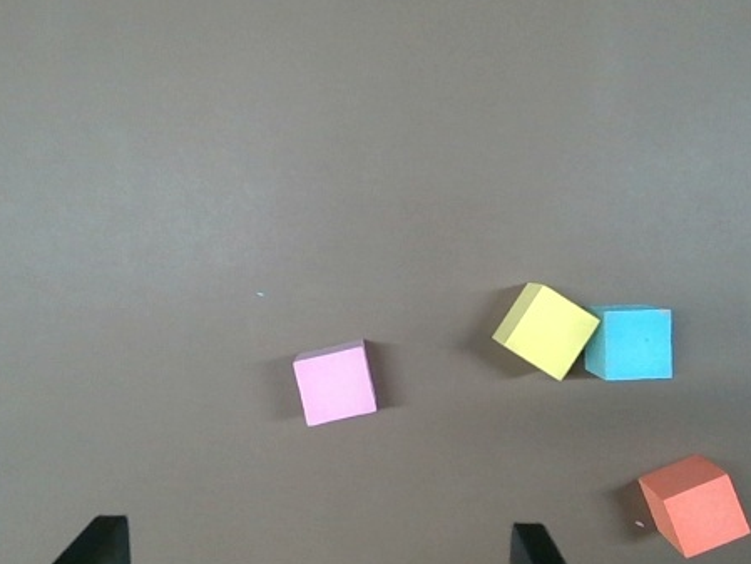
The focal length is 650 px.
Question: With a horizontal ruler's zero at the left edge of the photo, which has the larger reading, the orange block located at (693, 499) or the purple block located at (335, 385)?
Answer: the orange block

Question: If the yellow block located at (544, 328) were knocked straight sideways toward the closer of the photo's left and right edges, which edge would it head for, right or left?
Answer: right

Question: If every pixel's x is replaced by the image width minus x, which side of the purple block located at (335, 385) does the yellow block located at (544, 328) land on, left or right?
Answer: left

